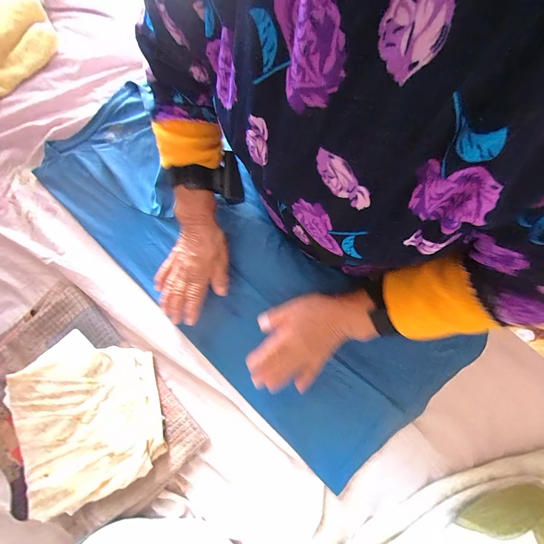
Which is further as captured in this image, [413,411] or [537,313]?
[413,411]

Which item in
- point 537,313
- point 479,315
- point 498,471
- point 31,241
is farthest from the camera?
point 31,241

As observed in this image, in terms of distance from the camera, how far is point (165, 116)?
32.2 cm

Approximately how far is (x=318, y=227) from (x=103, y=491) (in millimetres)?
433

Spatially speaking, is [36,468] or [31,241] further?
[31,241]

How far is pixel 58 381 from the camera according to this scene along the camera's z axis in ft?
1.23

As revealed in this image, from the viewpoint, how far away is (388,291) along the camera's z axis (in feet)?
0.98

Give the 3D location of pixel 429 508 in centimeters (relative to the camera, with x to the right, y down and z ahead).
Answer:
(20.3, 30.4, 34.7)

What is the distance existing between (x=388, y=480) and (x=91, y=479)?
39.8 centimetres

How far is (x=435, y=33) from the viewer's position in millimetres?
117

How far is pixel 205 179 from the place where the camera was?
1.183 feet

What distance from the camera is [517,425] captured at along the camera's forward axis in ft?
1.20

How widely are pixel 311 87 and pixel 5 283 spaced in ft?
1.90

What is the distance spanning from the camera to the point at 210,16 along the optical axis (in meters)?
0.20

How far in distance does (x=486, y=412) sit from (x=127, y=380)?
20.13 inches

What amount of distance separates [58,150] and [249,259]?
1.271ft

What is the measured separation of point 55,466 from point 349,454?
39.6 centimetres

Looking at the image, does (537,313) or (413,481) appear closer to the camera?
(537,313)

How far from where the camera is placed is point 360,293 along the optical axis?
321 millimetres

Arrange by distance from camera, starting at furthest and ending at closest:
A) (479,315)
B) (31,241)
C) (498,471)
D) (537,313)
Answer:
(31,241)
(498,471)
(479,315)
(537,313)

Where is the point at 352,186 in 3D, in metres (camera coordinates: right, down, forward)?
(0.058, -0.062, 0.195)

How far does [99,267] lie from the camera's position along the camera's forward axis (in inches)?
17.78

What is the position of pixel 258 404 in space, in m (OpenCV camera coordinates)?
(-0.021, 0.205, 0.419)
